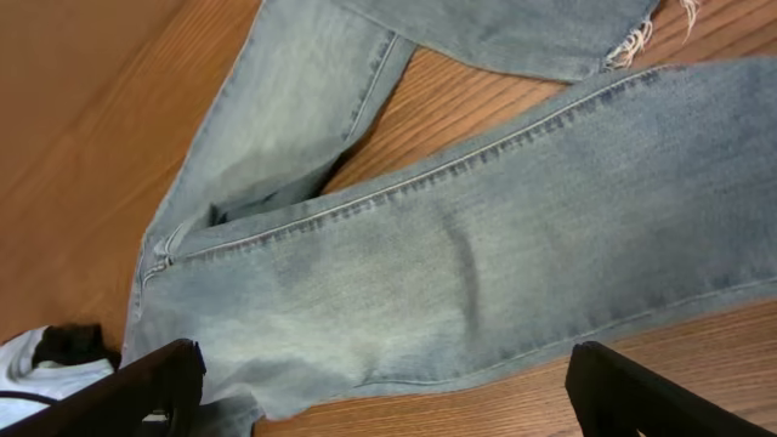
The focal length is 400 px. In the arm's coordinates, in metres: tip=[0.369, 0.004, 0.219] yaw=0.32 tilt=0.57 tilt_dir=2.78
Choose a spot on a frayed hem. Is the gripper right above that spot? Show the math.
Frayed hem: at (631, 44)
Going straight down, the gripper lands at: (519, 244)
Gap right in the picture ≈ 0.066 m
Gap up in the picture ≈ 0.137 m
Picture right, in the arm's axes = (cos(yaw), sin(yaw)) = (cos(0.32), sin(0.32)) = (0.949, 0.315)
Picture up, in the arm's axes = (-sin(yaw), cos(yaw)) = (-0.315, 0.949)
Move = gap right * picture right + gap up * picture up = 0.066 * (0.949, 0.315) + 0.137 * (-0.315, 0.949) = (0.019, 0.151) m
Target = tip + move = (0.369, 0.004) + (0.019, 0.151) = (0.388, 0.155) m
Length of the move = sqrt(0.019^2 + 0.151^2) = 0.152 m
Lined up (within 0.02 m)? 0.152 >= 0.02, so no
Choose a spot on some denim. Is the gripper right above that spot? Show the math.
Denim: at (487, 243)
Going straight down, the gripper lands at: (519, 244)
Gap right in the picture ≈ -0.023 m
Gap up in the picture ≈ -0.001 m
Picture right, in the arm's axes = (cos(yaw), sin(yaw)) = (cos(0.32), sin(0.32)) = (0.949, 0.315)
Picture up, in the arm's axes = (-sin(yaw), cos(yaw)) = (-0.315, 0.949)
Move = gap right * picture right + gap up * picture up = -0.023 * (0.949, 0.315) + (-0.001) * (-0.315, 0.949) = (-0.022, -0.008) m
Target = tip + move = (0.369, 0.004) + (-0.022, -0.008) = (0.347, -0.004) m
Length of the move = sqrt((-0.022)^2 + (-0.008)^2) = 0.023 m
Lined up (within 0.02 m)? 0.023 >= 0.02, so no
